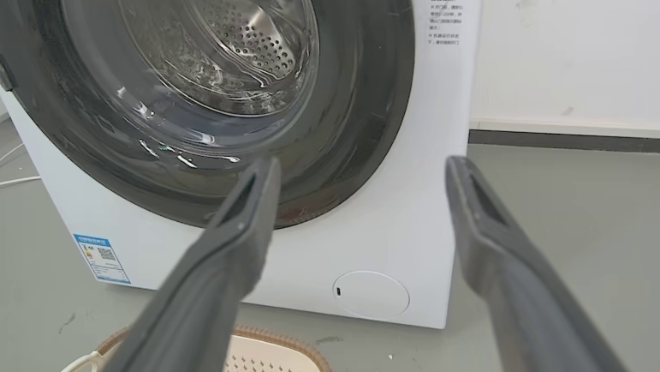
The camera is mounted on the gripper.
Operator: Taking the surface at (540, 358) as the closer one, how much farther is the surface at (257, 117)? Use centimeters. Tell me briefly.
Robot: About 47.9cm further away.
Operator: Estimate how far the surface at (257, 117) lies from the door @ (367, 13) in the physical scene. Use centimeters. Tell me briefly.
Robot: Close to 23.4cm.
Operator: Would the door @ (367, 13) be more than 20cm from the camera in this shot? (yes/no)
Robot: Yes.
